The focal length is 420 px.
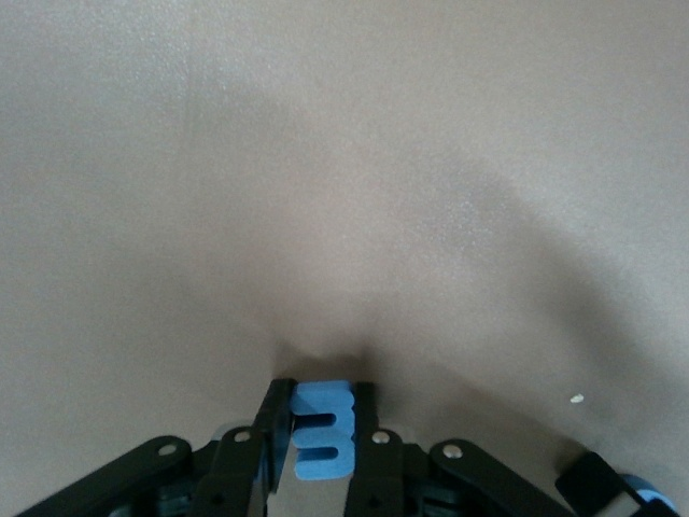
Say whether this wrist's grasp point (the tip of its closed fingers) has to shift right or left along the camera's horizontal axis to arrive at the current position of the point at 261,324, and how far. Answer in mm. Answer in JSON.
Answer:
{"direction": "left", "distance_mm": 21}

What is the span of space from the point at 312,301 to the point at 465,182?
0.068 metres

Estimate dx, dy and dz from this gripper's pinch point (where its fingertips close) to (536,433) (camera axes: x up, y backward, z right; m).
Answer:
(-0.006, -0.001, 0.086)

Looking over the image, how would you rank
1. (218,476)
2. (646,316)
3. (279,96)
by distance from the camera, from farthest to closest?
(646,316), (279,96), (218,476)

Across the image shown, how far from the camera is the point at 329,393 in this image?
0.479ft

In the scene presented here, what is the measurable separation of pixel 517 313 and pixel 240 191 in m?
0.109

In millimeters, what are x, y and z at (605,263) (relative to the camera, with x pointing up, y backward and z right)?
(0, -153, 95)

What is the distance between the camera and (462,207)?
14.6 cm

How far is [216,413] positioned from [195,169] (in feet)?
0.292

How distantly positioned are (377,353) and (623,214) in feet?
0.338

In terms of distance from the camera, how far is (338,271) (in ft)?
0.487

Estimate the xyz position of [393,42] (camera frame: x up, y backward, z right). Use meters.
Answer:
(0.072, -0.134, 0.015)

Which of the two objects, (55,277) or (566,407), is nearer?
(55,277)

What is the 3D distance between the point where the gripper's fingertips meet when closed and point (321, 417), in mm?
16

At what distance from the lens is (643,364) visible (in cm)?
16.2

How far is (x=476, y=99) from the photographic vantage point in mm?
140

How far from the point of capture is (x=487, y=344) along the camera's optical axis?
15.7cm

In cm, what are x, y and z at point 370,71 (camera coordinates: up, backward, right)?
(6.3, -13.6, 0.8)

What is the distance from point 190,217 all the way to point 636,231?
0.525ft

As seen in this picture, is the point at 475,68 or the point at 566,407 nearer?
the point at 475,68

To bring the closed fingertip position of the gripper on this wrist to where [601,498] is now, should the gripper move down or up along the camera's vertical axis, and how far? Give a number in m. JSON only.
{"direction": "down", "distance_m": 0.025}

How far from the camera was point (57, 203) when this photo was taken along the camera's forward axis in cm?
13.8

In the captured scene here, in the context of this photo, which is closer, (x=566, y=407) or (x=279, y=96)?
(x=279, y=96)

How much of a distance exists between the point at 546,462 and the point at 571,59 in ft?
0.500

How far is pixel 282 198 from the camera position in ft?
0.467

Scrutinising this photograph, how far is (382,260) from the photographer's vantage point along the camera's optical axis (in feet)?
0.487

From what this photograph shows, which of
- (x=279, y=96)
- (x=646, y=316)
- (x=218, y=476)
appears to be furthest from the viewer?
(x=646, y=316)
